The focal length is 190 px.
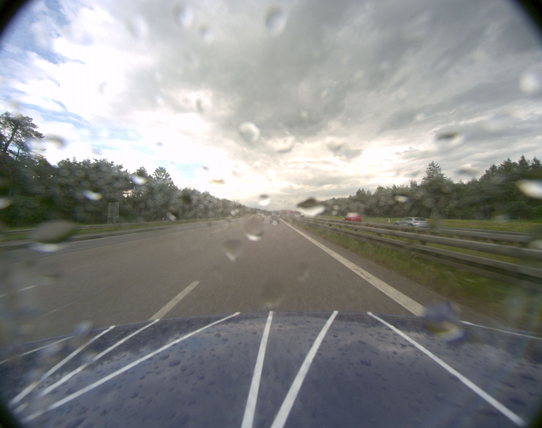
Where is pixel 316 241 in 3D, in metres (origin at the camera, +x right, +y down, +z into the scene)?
(2.58, 1.48, 11.06)

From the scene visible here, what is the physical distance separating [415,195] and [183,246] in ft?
251

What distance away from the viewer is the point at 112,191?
3610 centimetres

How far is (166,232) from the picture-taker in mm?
19863

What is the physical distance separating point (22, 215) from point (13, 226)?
196 cm

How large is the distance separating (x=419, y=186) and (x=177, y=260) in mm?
77506

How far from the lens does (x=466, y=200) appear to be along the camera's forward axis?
4948 centimetres

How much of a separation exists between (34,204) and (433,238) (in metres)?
40.7

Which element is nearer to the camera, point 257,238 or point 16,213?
point 257,238

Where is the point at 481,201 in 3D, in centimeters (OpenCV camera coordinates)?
(5208, -368, 4738)

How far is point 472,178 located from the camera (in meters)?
63.6

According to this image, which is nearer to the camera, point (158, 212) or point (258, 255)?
point (258, 255)

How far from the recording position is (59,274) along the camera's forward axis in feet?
19.0

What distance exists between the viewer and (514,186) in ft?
132

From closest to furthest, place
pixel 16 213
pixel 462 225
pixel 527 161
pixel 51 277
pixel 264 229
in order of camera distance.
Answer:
pixel 51 277
pixel 264 229
pixel 16 213
pixel 462 225
pixel 527 161

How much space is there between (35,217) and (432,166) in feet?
352

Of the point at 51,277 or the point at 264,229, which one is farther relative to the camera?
the point at 264,229

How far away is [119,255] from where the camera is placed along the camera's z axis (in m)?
8.52

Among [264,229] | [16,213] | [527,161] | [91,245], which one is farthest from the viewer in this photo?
[527,161]

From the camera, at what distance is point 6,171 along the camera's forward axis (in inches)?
1176

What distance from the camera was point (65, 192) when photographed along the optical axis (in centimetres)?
3076

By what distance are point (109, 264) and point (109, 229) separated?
74.4 feet

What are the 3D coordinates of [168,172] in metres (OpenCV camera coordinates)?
(-33.29, -14.06, 60.87)
